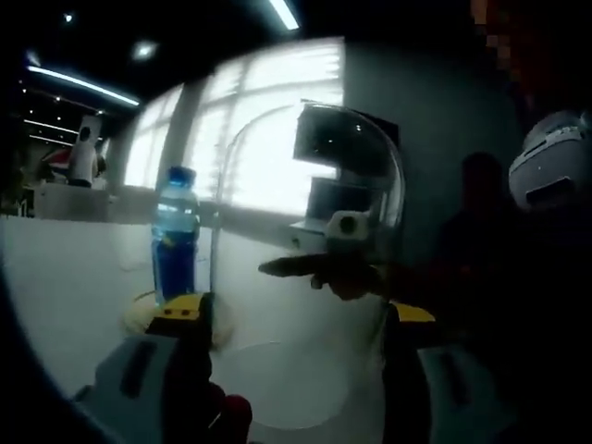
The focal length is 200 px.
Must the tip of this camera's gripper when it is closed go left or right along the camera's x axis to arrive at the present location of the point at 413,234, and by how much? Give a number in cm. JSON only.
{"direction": "right", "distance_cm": 69.5}

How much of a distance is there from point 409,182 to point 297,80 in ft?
4.387

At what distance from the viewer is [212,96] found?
6.299 feet

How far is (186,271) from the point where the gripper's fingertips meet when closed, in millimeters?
181

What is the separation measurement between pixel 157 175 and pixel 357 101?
2.573 meters

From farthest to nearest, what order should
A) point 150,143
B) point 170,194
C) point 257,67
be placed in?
point 150,143
point 257,67
point 170,194

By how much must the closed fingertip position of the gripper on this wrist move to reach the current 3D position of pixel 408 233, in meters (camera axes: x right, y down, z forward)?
(0.667, 0.066, 0.957)

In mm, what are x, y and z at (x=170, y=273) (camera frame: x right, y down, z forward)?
(-170, 76, 206)

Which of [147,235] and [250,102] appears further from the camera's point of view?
[250,102]

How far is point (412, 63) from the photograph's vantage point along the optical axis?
1105 mm

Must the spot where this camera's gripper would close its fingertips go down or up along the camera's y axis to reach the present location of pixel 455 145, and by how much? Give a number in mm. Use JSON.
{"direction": "up", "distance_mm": 526}

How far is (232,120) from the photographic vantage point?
1.749 metres

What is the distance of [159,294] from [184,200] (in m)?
0.142

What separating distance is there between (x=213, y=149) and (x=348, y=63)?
1.573 m

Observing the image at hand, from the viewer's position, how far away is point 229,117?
1769 mm

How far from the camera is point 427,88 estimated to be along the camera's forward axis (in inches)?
41.60

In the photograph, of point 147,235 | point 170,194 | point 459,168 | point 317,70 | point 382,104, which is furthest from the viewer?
point 317,70

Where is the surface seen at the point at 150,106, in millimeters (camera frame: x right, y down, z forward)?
(-3065, -2192, 2625)

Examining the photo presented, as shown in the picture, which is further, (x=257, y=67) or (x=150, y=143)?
(x=150, y=143)

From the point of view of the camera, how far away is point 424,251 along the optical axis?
102.3 centimetres

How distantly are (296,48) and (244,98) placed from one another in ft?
2.687

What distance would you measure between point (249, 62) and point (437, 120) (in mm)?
2111

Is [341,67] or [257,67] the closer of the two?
[341,67]

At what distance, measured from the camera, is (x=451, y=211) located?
38.12 inches

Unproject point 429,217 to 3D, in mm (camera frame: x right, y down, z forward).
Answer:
(800, 20, 1030)

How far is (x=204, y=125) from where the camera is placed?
189.2 cm

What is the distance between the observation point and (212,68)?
201.4 centimetres
